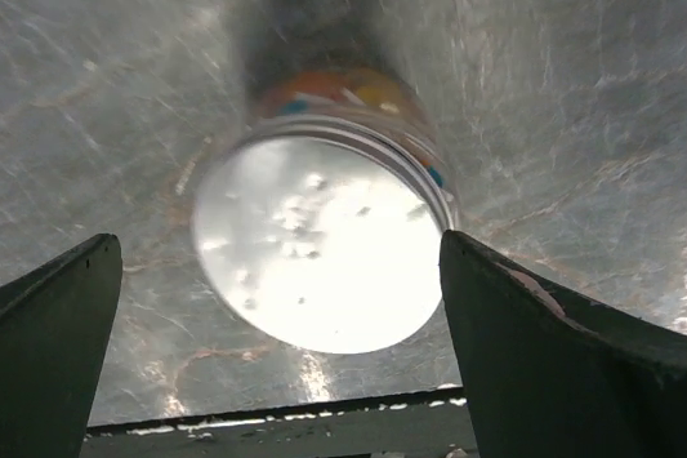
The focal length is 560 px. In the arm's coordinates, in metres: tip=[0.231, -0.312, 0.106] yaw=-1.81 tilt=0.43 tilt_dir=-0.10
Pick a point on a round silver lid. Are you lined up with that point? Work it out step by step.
Round silver lid: at (315, 232)
Spot straight below the gripper: (282, 204)
Error right in the image ≈ 0.009 m
Error up in the image ≈ -0.009 m
Image right, in the arm's axes = (cos(yaw), sin(yaw)) = (cos(-1.81), sin(-1.81)) = (-0.237, -0.972)
Image up, in the arm's axes = (-sin(yaw), cos(yaw)) = (0.972, -0.237)
Move = error right × image right + error up × image up = 0.009 × (-0.237, -0.972) + (-0.009) × (0.972, -0.237) = (-0.011, -0.007) m
Goal = tip + move = (0.231, -0.312) + (-0.011, -0.007) = (0.220, -0.319) m
Distance to move = √((-0.011)² + (-0.007)²) = 0.013 m
Lined up (within 0.02 m)? 0.013 < 0.02, so yes
